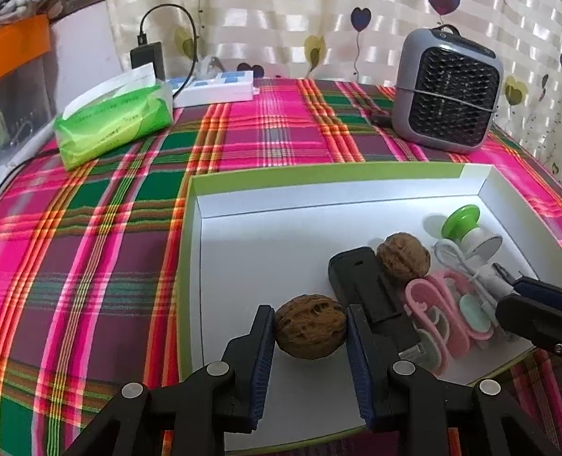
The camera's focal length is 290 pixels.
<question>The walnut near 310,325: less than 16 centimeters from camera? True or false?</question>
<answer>True</answer>
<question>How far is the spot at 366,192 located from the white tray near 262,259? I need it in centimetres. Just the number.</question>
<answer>8.7</answer>
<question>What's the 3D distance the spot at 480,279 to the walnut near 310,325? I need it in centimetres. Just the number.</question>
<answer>9.8</answer>
